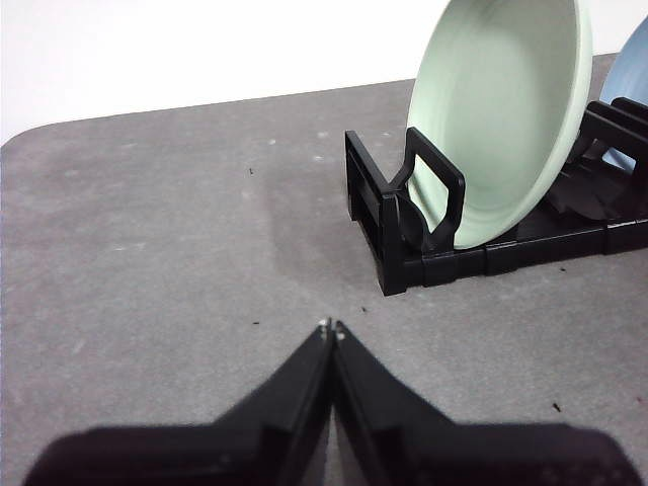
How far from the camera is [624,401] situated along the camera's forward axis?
23.8 centimetres

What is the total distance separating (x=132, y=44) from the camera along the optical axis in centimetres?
67.2

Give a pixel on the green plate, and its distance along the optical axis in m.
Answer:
[507,111], 0.318 m

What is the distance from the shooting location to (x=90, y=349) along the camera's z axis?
0.298 meters

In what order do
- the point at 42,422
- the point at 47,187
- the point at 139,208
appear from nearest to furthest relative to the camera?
the point at 42,422 < the point at 139,208 < the point at 47,187

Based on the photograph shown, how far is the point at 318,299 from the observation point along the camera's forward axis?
32.3 centimetres

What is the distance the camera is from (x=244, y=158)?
53.8 cm

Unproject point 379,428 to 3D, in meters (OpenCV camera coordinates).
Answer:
(0.007, 0.029, 0.072)

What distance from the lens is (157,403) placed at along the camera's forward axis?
26.0cm

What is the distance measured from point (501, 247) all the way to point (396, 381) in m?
0.251

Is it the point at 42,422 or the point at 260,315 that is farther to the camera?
the point at 260,315

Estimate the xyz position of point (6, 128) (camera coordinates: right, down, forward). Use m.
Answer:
(-0.496, -0.177, 0.702)

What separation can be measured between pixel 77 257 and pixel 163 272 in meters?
0.087

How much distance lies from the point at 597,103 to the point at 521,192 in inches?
6.44

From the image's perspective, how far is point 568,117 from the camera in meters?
0.239

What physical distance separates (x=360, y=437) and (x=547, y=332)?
0.236m

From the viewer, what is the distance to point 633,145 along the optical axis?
330 mm

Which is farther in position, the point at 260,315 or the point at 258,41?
the point at 258,41
